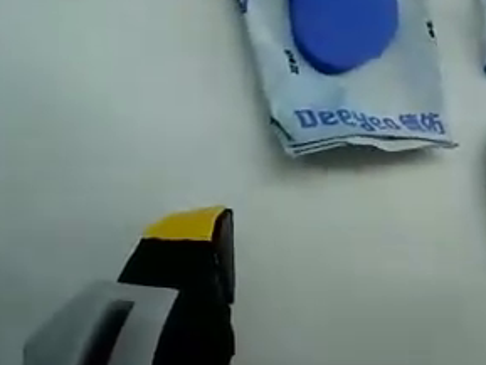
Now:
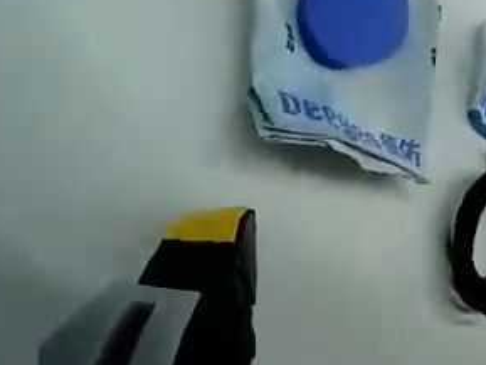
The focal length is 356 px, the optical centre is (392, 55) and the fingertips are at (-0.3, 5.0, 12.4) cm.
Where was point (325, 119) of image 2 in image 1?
[340, 121]
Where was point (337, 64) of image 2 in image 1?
[341, 69]
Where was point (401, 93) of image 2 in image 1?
[409, 73]
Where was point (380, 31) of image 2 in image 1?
[373, 24]
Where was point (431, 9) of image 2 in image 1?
out of view
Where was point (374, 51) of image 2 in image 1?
[373, 45]
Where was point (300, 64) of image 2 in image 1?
[307, 81]
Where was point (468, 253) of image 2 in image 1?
out of view
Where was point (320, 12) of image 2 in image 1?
[313, 29]
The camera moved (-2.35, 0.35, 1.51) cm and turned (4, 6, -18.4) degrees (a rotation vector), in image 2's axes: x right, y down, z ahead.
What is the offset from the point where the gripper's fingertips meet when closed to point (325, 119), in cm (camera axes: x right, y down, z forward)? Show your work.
Match in image 1: (340, 121)
Lens distortion: small
Without the rotation = (340, 121) rotated by (-4, -6, 18.4) degrees = (278, 122)
Parallax in x = 278 − 325 = -47 px
Pixels from centre = 278 − 392 = -114 px
Depth = (focal length × move right − pixels from centre × move ahead) ÷ parallax = (356 × (-2.35) − (-114) × 1.51) ÷ (-47) = (-836.6 − (-172.14)) ÷ (-47) = -664.46 ÷ (-47) = 14.1 cm
Right of the camera = (x − centre x) × depth ÷ focal length = (325 − 392) × 14.1 ÷ 356 = -2.7 cm
Down from the camera = (y − centre y) × depth ÷ focal length = (119 − 55) × 14.1 ÷ 356 = 2.5 cm
From the fingertips = (right, down, depth) − fingertips = (-2.7, 2.5, 14.1) − (-0.3, 5.0, 12.4) = (-2.4, -2.5, 1.7) cm
Between the fingers? no
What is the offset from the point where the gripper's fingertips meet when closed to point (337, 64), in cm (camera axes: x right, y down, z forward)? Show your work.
Match in image 1: (341, 69)
Lens distortion: small
Without the rotation = (341, 69) rotated by (-4, -6, 18.4) degrees = (297, 71)
Parallax in x = 297 − 337 = -40 px
Pixels from centre = 297 − 392 = -95 px
Depth = (focal length × move right − pixels from centre × move ahead) ÷ parallax = (356 × (-2.35) − (-95) × 1.51) ÷ (-40) = (-836.6 − (-143.45)) ÷ (-40) = -693.15 ÷ (-40) = 17.3 cm
Right of the camera = (x − centre x) × depth ÷ focal length = (337 − 392) × 17.3 ÷ 356 = -2.7 cm
Down from the camera = (y − centre y) × depth ÷ focal length = (64 − 55) × 17.3 ÷ 356 = 0.4 cm
From the fingertips = (right, down, depth) − fingertips = (-2.7, 0.4, 17.3) − (-0.3, 5.0, 12.4) = (-2.4, -4.6, 4.9) cm
Between the fingers? no
